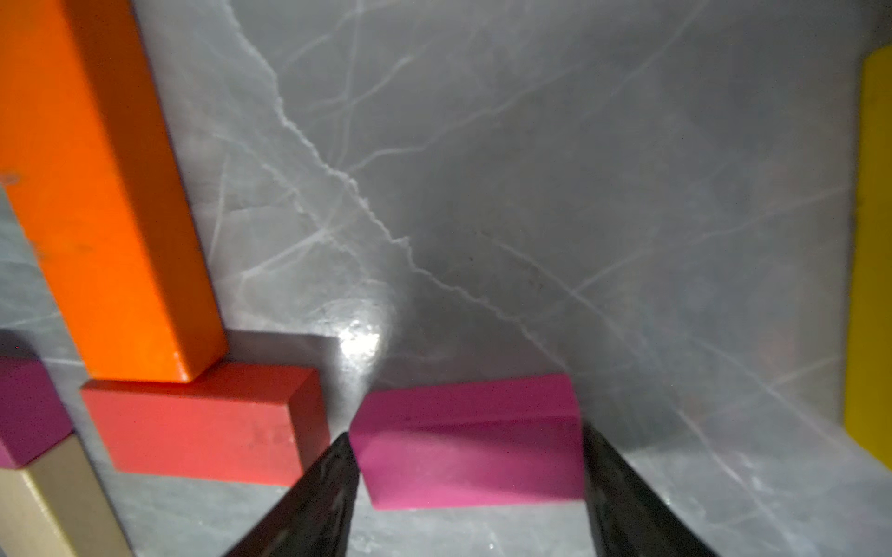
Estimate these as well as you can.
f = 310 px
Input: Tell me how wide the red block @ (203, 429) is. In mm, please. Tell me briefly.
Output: Roughly 31 mm.
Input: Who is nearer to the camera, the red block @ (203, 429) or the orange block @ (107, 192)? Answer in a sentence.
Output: The orange block is nearer the lens.
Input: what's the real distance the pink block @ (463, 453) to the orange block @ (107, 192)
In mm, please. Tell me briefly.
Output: About 100 mm apart.
